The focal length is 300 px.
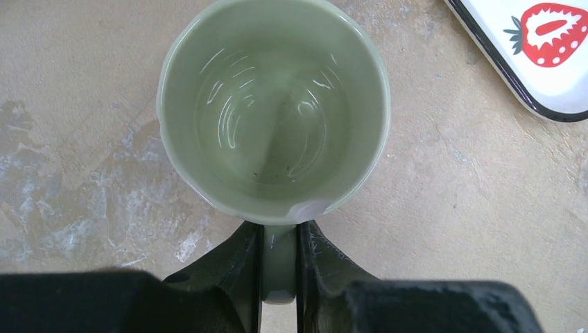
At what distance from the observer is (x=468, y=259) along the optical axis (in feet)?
0.695

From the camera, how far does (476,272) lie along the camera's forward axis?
0.213m

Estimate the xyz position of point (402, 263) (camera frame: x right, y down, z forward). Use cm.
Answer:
(7.2, 6.6, 20.7)

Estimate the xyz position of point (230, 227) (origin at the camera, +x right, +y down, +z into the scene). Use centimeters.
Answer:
(-4.4, 3.8, 19.4)

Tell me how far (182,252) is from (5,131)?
0.128 m

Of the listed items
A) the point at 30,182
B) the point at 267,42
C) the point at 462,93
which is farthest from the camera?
the point at 462,93

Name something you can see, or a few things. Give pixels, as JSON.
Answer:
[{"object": "pale green mug", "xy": [273, 118]}]

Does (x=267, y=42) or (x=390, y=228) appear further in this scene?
(x=390, y=228)

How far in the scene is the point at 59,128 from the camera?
18.2 centimetres

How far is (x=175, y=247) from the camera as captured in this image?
19.0 centimetres

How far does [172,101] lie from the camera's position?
0.111 meters

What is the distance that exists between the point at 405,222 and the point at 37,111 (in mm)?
246

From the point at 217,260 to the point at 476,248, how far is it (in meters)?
0.200

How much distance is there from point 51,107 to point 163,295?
20.5cm

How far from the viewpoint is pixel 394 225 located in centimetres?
20.6

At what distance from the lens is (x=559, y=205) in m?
0.219

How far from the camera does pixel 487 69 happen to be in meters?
0.212
